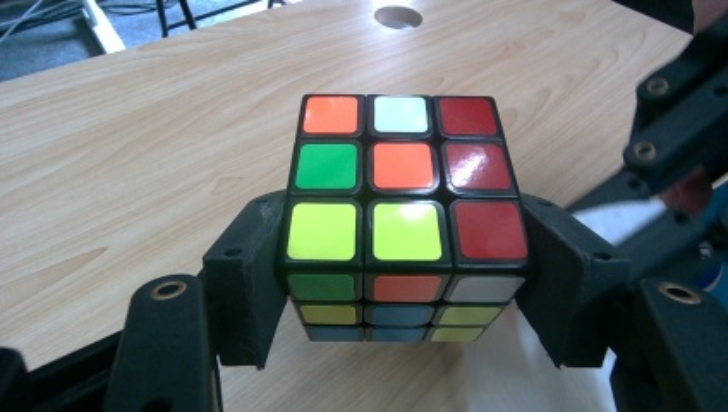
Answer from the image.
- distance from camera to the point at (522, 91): 12.4 in
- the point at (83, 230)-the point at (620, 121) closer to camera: the point at (83, 230)
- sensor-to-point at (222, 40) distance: 13.3 in
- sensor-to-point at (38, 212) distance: 8.4 in
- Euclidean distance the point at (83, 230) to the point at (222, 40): 8.3 in
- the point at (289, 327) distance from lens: 7.2 in
